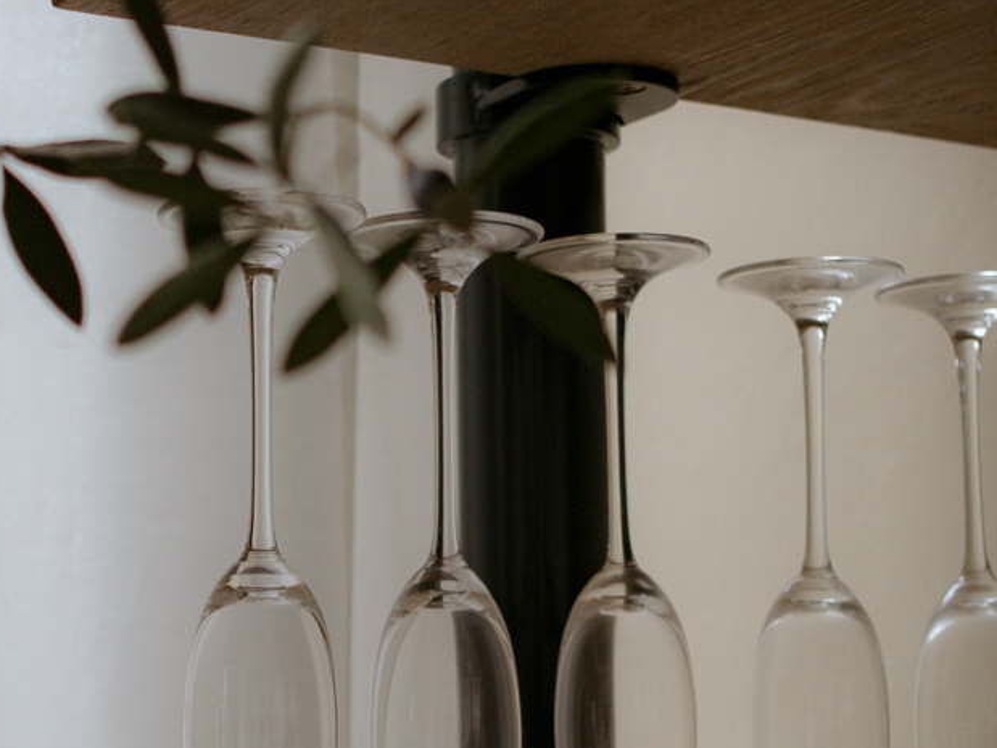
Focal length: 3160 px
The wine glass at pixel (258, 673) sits 875 mm from the camera.
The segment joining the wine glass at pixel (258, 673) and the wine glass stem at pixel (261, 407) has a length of 75 mm.
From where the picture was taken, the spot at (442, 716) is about 891 mm away.
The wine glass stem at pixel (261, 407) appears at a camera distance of 884 mm.
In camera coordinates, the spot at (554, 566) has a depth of 1043 mm.
